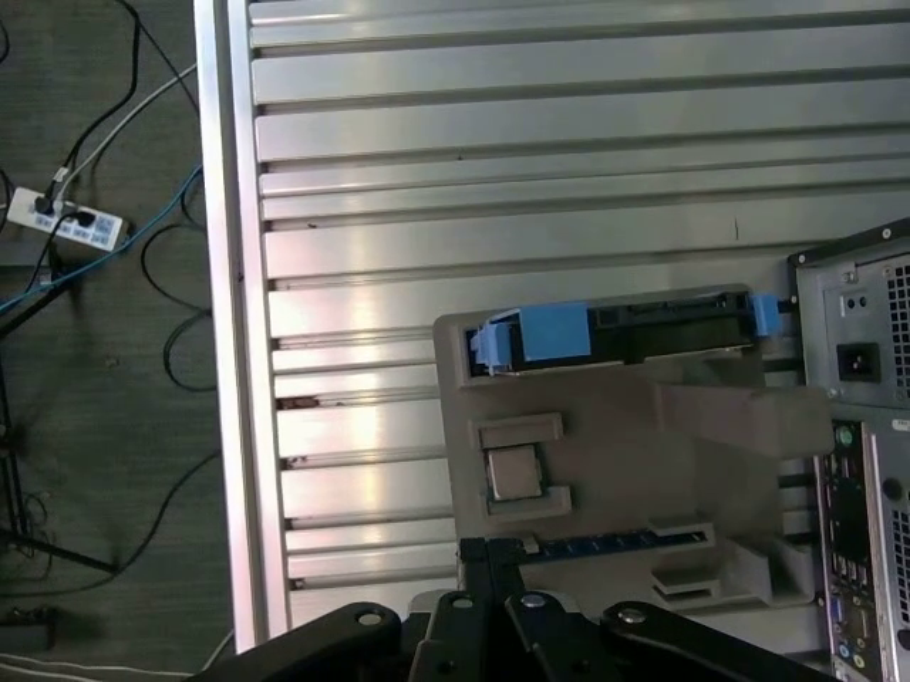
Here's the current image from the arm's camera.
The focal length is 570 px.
Let's figure out how wide the small chip is. Measure in m. Reply in plain English.
Best guess: 0.034 m.
Depth to the small chip, please. Measure in m. Reply in plain English.
I'd say 0.359 m.
